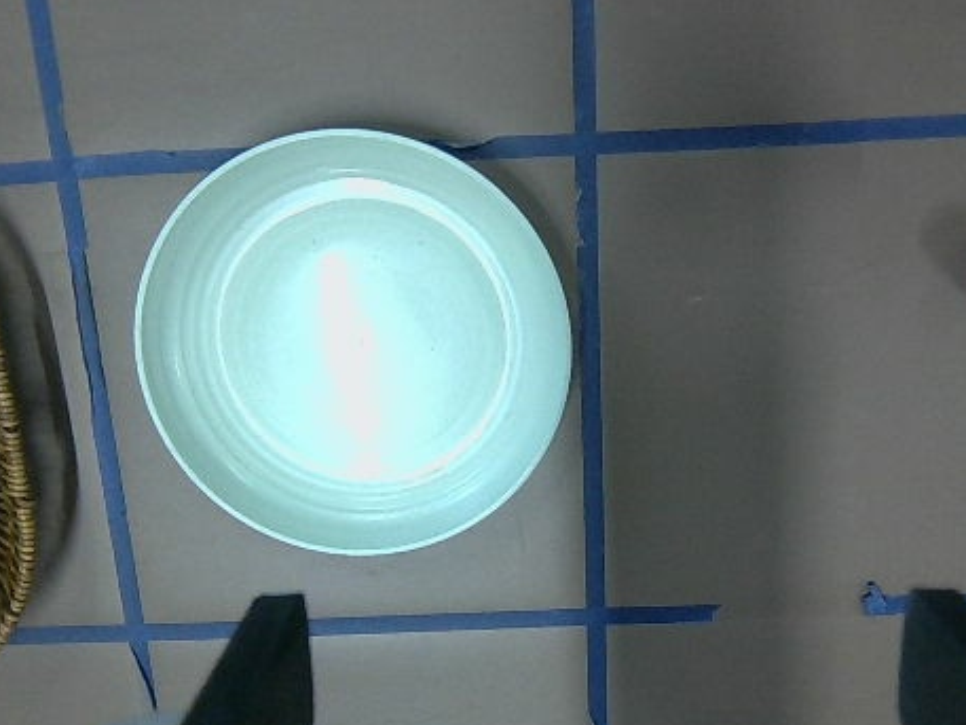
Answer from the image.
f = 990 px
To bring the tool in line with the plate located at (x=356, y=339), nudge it left.
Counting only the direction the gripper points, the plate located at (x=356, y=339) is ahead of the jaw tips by 0.308 metres.
